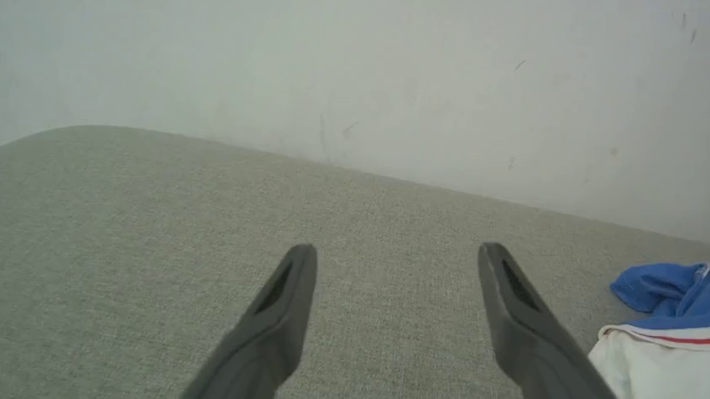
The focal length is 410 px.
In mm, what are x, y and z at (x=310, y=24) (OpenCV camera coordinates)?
(-54, -214, 516)

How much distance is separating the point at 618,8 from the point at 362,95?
0.317 m

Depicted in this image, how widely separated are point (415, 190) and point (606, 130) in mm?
276

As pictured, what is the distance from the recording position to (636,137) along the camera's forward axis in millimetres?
481

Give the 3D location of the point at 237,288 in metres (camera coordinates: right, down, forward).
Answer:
(-0.071, 0.054, 0.264)

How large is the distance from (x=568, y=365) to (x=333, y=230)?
26.9 centimetres

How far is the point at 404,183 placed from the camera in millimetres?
426

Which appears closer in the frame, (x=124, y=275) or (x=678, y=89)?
(x=124, y=275)

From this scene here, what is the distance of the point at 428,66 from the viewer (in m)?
0.505

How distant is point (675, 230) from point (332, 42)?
20.91 inches

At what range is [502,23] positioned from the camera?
459mm

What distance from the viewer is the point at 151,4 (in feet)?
1.810

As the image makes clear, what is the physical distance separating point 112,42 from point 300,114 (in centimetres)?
26.8

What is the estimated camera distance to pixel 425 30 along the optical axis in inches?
19.09

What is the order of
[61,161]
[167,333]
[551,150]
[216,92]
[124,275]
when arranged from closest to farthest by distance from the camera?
[167,333], [124,275], [61,161], [551,150], [216,92]

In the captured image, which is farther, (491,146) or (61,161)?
(491,146)

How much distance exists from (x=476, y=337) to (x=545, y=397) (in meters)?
0.190

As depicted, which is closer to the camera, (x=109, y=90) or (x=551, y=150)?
(x=551, y=150)

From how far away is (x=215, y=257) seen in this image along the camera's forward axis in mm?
287

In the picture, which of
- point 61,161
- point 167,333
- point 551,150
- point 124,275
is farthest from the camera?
point 551,150

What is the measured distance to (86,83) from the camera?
2.080 ft

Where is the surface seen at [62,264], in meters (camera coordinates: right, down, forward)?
(-0.178, 0.040, 0.275)

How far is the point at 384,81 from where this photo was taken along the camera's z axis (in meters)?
0.529
